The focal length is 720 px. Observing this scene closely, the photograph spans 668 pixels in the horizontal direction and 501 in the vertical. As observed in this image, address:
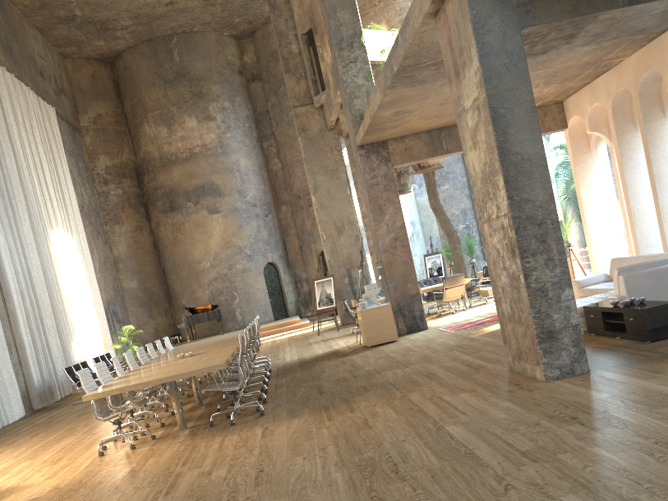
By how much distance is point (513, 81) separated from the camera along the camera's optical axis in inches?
270

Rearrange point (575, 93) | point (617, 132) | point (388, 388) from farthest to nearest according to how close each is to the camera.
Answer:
point (575, 93) > point (617, 132) > point (388, 388)

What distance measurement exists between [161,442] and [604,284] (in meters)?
7.24

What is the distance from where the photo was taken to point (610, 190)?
29625 mm

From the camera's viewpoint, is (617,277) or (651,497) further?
(617,277)

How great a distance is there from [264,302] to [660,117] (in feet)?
59.7

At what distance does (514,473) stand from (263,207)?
24.9 meters

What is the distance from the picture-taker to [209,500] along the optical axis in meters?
5.22

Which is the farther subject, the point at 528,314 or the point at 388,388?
the point at 388,388

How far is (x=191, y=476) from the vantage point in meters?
6.14

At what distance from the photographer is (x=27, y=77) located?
22270 mm

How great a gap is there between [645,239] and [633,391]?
8.04 metres

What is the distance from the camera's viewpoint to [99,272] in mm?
24799

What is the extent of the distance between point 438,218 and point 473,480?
716 inches

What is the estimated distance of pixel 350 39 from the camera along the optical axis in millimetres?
14636

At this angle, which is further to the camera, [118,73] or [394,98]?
[118,73]

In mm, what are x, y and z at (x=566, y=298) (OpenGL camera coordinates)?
(2197, -455, -6784)

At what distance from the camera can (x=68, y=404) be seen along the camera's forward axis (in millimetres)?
15961

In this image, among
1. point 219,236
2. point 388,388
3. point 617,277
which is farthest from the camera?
point 219,236

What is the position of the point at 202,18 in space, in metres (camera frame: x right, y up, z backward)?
(-4.71, 8.25, -27.10)

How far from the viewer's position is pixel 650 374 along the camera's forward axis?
6094 mm

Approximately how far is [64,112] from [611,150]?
18.9 metres

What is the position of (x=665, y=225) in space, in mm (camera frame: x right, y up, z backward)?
(5449, 404, -11925)
